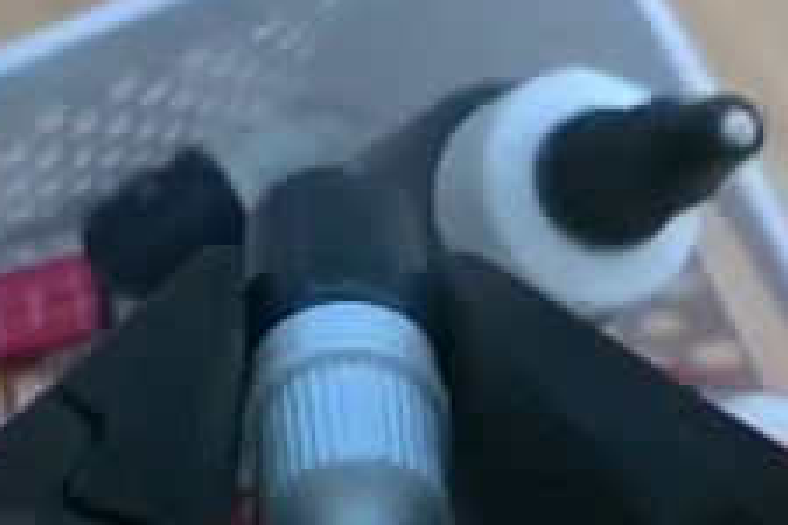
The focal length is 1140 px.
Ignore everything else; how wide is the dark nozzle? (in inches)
0.5
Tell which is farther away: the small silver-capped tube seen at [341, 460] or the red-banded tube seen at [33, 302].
red-banded tube
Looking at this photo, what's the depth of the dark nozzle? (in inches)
4.8
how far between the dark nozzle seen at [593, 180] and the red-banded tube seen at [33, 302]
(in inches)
3.8
